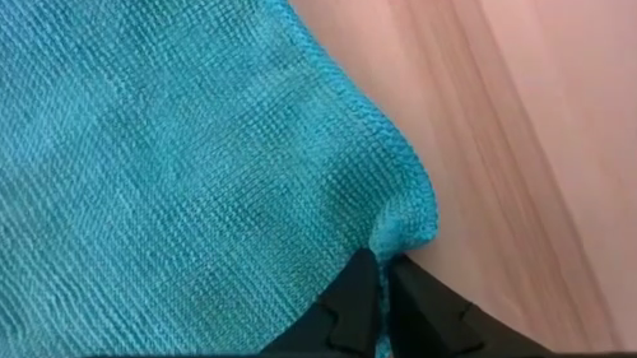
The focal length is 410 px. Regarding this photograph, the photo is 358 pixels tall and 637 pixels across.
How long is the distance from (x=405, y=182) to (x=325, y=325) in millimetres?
47

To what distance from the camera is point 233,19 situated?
11.3 cm

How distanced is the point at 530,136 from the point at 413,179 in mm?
38

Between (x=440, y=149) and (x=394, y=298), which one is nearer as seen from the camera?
(x=394, y=298)

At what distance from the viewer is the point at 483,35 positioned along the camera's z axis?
0.116 metres

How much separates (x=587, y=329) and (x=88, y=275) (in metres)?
0.126

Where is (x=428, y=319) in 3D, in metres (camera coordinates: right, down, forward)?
(0.018, 0.023, 0.066)

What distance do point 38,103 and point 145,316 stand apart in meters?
0.060

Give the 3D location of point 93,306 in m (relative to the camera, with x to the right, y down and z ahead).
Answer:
(-0.053, 0.030, 0.099)

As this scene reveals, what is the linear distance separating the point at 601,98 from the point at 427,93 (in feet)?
0.169

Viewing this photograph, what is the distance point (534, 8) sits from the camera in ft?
0.389

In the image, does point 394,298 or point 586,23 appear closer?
point 394,298

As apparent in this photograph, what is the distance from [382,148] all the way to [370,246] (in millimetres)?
25

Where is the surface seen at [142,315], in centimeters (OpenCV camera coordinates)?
(-4.2, 3.3, 9.9)

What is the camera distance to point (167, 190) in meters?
0.106

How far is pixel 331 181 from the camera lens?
0.104m

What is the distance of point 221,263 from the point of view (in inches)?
4.03

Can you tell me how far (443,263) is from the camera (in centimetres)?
10.2

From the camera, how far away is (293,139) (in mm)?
107

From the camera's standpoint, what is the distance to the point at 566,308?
0.332 ft
